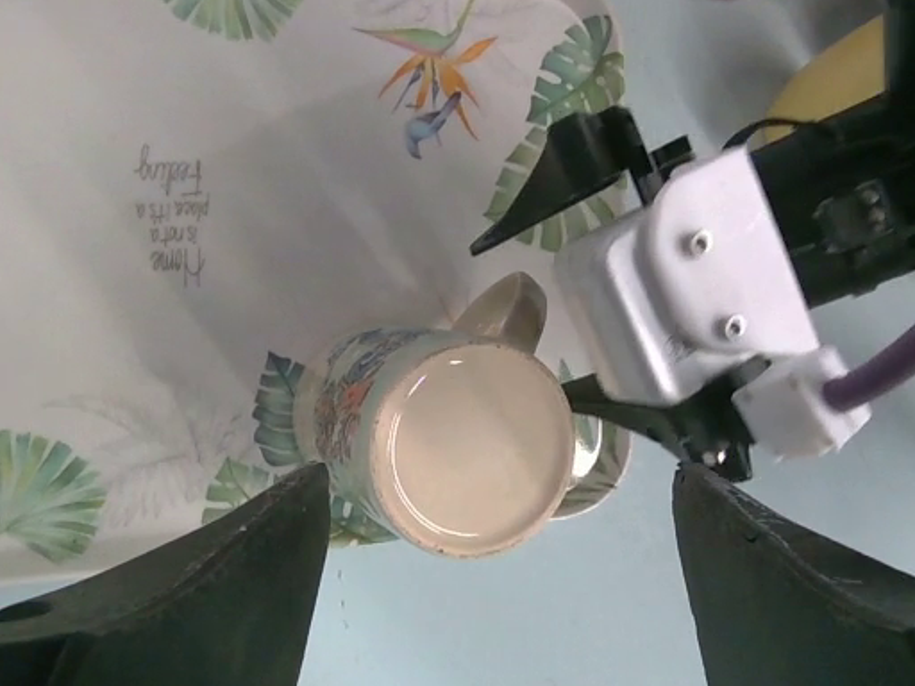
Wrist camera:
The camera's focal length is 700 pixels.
| jaw tip to the tray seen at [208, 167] distance | 257mm |
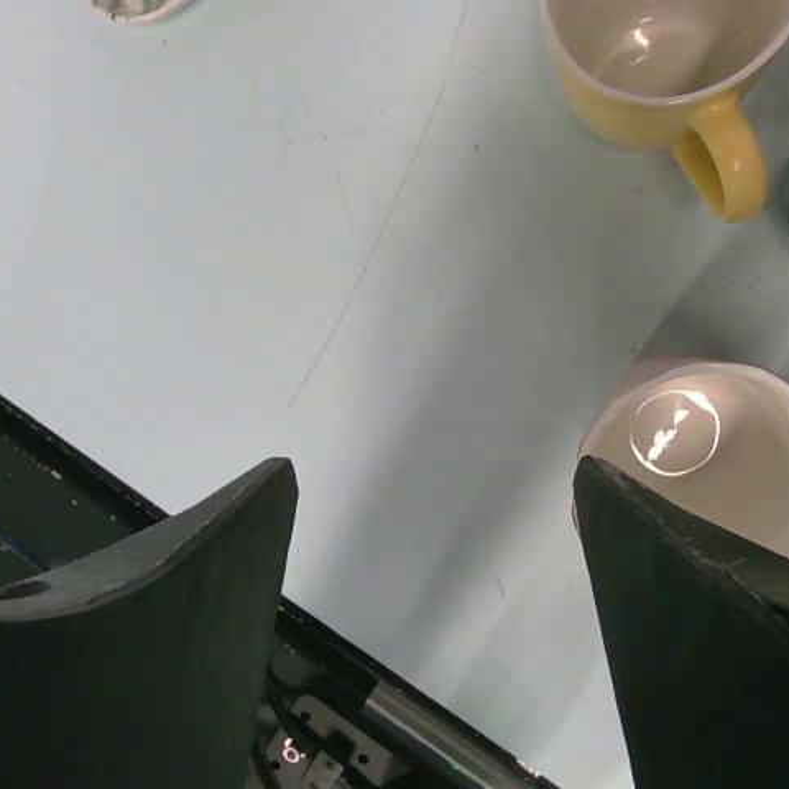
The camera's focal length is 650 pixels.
| jaw tip to the mug seen at [656, 73] distance | 229mm |
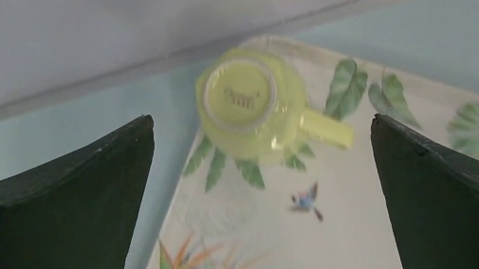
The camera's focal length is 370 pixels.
| jaw tip to the leaf-print tray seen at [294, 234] distance | 198mm |
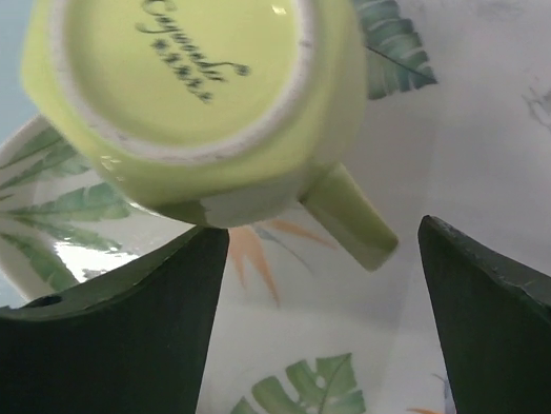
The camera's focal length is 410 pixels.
| jaw tip to the mug distance | 87mm |
